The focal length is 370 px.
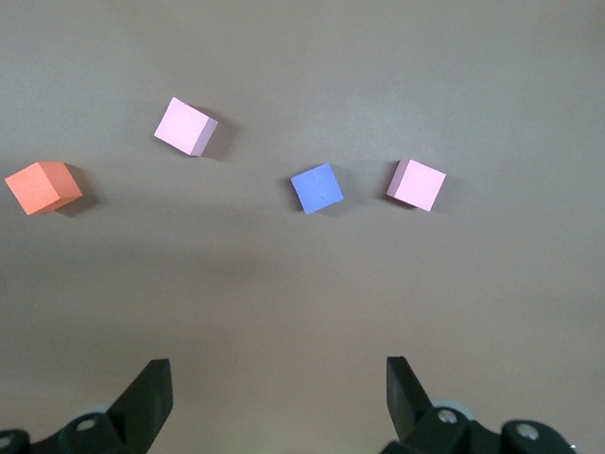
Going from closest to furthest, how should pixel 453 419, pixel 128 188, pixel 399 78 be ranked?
pixel 453 419 → pixel 399 78 → pixel 128 188

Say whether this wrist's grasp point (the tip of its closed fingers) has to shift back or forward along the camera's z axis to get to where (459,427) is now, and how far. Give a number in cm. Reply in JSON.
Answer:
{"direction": "back", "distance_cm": 6.5}

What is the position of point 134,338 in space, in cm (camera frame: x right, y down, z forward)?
(-30.3, 19.5, 64.8)

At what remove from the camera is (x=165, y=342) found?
2.126ft

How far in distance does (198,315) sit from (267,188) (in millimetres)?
254

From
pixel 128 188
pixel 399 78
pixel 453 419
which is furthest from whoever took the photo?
pixel 128 188

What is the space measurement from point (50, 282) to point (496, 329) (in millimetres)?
783

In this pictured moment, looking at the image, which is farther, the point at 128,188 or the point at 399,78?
the point at 128,188

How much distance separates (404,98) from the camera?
1.878 ft

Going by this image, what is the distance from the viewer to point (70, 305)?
25.20 inches

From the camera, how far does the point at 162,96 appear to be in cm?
57.9

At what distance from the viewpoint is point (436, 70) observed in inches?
22.23

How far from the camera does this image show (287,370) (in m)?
0.652

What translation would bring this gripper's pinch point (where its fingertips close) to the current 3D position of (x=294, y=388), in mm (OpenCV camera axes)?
(-8, 228, 493)

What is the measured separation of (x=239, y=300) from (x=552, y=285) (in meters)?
0.535

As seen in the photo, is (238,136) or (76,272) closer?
(238,136)

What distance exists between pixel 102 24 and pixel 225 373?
610 mm

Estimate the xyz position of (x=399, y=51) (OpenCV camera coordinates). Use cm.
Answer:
(14.6, -27.3, 56.1)

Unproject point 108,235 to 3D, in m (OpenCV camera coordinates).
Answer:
(-0.334, 0.013, 0.618)

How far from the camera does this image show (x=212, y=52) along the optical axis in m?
0.567

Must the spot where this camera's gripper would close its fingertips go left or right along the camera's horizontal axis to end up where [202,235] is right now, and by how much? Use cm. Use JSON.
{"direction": "left", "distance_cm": 16.0}

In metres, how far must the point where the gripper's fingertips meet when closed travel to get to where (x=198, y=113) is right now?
0.450

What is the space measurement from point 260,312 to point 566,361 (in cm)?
54.6

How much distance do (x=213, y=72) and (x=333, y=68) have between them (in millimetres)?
188

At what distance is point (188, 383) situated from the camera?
66.0 cm

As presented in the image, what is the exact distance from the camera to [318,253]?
61.6 centimetres
